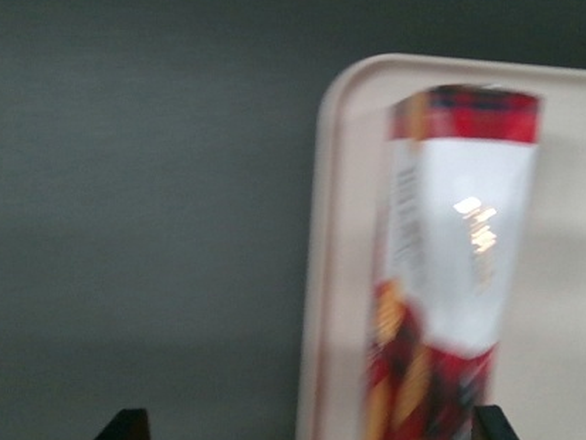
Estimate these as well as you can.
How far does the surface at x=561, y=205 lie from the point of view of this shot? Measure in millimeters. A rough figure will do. 286
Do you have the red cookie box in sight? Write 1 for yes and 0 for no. 1
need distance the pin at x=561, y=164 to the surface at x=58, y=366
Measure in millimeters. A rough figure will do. no pin in this image
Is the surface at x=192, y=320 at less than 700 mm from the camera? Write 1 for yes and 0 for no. 1
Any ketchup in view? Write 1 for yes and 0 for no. 0
